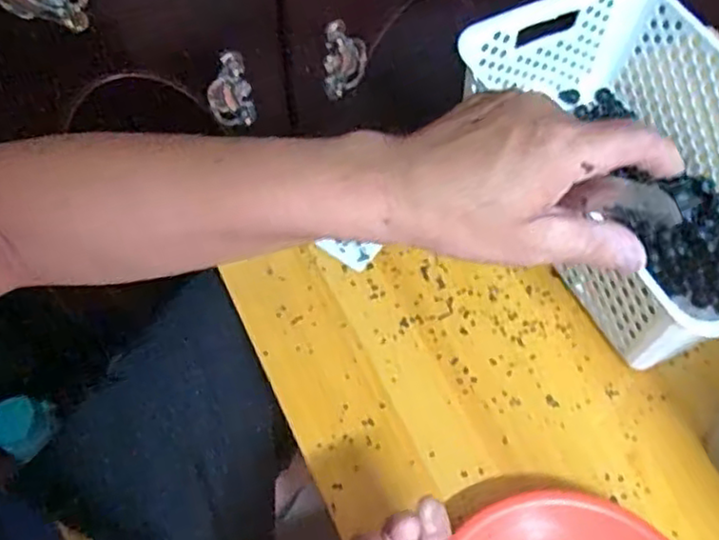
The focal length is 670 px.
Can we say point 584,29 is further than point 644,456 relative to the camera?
Yes

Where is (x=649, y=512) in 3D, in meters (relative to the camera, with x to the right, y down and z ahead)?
(0.205, 0.171, 0.469)

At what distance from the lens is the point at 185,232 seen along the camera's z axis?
34.5cm

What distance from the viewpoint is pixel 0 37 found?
472 millimetres

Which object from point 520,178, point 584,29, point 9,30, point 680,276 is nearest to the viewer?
point 520,178

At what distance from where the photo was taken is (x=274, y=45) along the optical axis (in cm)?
58.7

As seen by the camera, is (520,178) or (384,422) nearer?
(520,178)

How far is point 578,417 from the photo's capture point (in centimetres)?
50.0

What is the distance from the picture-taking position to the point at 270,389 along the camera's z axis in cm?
51.0

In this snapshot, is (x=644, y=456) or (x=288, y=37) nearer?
(x=644, y=456)

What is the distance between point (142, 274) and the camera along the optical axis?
0.379m

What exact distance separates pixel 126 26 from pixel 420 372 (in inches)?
13.51

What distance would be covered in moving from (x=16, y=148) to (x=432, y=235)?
219 millimetres

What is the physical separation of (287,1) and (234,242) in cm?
29.4

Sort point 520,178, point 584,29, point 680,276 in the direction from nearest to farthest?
point 520,178 → point 680,276 → point 584,29

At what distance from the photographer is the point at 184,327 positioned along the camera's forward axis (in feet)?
1.732

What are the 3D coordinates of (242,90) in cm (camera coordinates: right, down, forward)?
(-10.5, -16.1, 60.6)

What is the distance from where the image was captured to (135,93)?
0.566 metres

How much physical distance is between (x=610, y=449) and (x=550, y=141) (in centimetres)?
28.9

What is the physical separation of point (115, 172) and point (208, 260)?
0.066 meters

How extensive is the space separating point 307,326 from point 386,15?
298 millimetres

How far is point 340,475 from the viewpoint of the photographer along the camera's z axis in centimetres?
47.6

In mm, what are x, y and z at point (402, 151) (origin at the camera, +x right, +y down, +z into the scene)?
(21, -56, 319)
